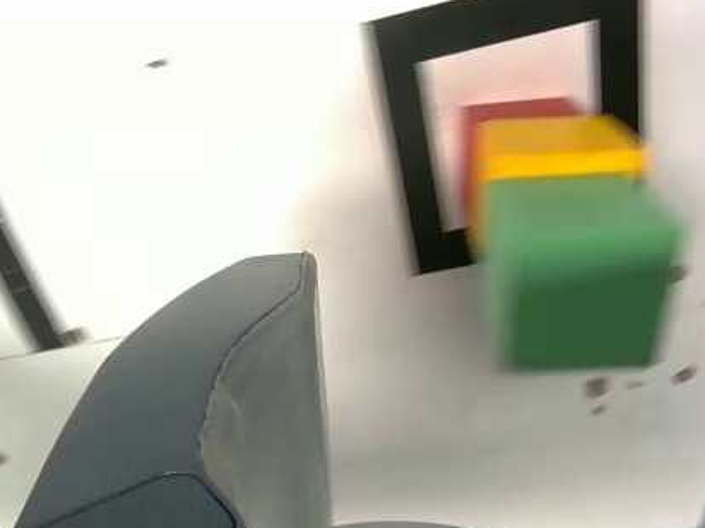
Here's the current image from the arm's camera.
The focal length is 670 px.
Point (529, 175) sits 8in from the camera.
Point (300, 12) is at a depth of 10in.
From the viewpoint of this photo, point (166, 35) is 10in away.
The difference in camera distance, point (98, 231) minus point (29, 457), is -2in.
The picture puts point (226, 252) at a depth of 12in.
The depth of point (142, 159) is 11in.
